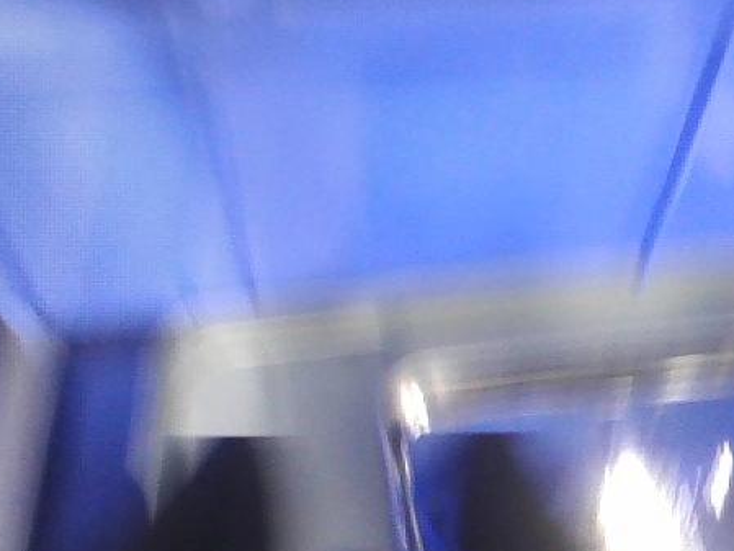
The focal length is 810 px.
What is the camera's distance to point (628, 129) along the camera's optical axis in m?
0.34

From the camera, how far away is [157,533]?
0.292 feet

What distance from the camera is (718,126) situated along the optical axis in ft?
1.13

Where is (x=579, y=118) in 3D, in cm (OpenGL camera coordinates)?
(8.6, 6.4, -32.6)

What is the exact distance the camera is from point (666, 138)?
34.5cm

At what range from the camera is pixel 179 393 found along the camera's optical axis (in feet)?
1.13

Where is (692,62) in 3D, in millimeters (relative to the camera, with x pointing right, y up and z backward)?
(125, 82, -313)

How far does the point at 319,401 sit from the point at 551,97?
0.16 meters

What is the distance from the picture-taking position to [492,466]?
0.10m

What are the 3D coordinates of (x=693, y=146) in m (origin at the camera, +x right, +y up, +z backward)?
(0.141, 0.056, -0.352)

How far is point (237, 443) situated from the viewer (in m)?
0.11

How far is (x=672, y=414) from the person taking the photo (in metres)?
0.35

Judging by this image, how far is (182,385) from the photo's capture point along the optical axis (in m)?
0.35
